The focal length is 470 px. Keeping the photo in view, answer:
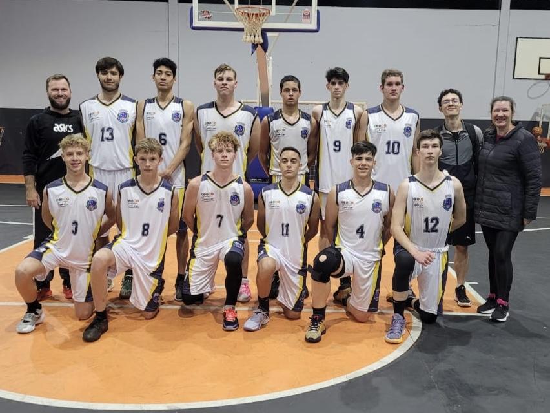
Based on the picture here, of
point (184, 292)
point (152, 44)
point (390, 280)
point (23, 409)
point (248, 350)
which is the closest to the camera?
point (23, 409)

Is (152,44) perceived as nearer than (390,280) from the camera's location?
No

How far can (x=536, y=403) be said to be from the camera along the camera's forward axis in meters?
2.74

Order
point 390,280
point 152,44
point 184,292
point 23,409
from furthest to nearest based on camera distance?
1. point 152,44
2. point 390,280
3. point 184,292
4. point 23,409

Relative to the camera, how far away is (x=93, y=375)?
2.96 m

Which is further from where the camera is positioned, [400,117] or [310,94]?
[310,94]

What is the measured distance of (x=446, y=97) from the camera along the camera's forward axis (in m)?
4.19

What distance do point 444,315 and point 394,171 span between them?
1383mm

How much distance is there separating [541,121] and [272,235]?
36.7 feet

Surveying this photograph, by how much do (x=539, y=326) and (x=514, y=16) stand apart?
35.5 ft

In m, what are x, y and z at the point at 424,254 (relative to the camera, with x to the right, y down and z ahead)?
(1.13, 0.36, 3.55)

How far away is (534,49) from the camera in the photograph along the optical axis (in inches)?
480

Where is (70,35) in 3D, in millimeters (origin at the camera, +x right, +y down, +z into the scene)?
(-5306, -4412, 12180)

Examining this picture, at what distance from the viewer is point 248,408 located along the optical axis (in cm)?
260

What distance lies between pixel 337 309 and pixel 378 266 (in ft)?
2.09

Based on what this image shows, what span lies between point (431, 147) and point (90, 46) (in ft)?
36.3

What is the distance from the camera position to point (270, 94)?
11.8m

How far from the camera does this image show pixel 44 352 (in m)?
3.27

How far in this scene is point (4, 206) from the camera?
353 inches

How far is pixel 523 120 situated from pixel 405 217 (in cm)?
1056

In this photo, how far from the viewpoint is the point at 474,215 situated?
4.25m

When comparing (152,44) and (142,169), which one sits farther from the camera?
(152,44)

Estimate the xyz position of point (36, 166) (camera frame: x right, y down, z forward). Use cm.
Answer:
(-219, -37, 432)
